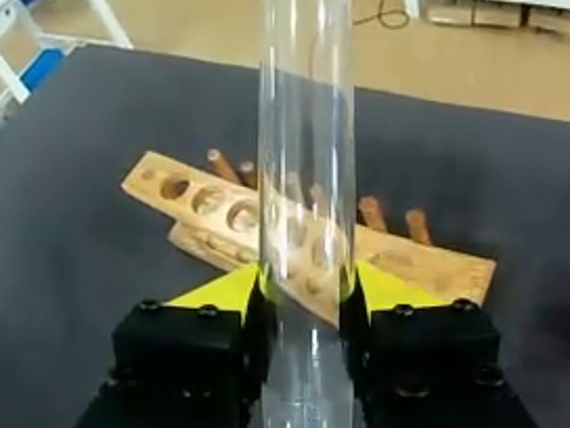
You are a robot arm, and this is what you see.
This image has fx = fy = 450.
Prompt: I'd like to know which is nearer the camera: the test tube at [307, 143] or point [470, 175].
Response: test tube at [307, 143]

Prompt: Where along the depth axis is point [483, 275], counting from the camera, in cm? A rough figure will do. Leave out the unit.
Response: 19

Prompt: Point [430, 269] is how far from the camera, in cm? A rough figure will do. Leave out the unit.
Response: 20

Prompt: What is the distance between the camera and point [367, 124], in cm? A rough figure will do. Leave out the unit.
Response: 37

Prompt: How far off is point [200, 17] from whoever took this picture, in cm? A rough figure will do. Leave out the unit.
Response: 203

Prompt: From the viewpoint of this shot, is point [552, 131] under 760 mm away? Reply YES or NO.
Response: YES.

